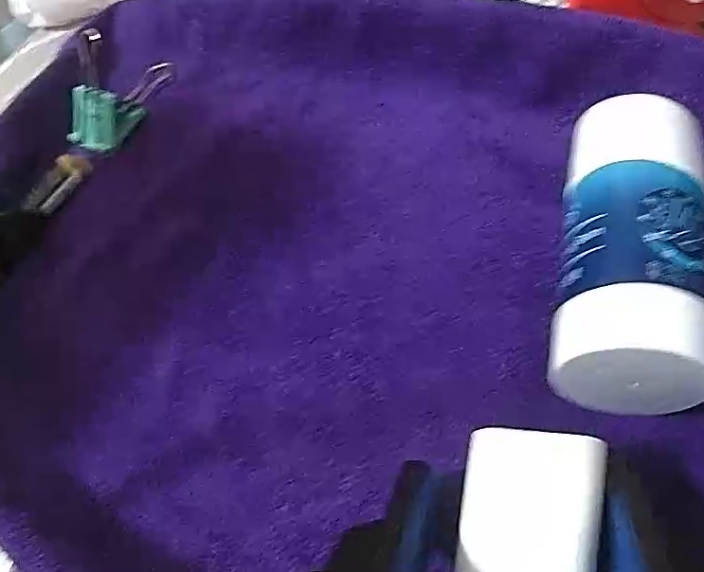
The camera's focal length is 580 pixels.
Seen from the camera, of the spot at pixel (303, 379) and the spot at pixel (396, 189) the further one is the spot at pixel (396, 189).
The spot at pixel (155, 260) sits nineteen centimetres from the camera.
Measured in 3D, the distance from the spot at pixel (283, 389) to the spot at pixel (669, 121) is twelve centimetres.
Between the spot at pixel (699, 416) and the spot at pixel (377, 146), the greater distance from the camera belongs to the spot at pixel (377, 146).
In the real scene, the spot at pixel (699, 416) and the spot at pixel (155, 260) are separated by seventeen centimetres, point to point.
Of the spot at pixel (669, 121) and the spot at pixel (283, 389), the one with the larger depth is the spot at pixel (283, 389).
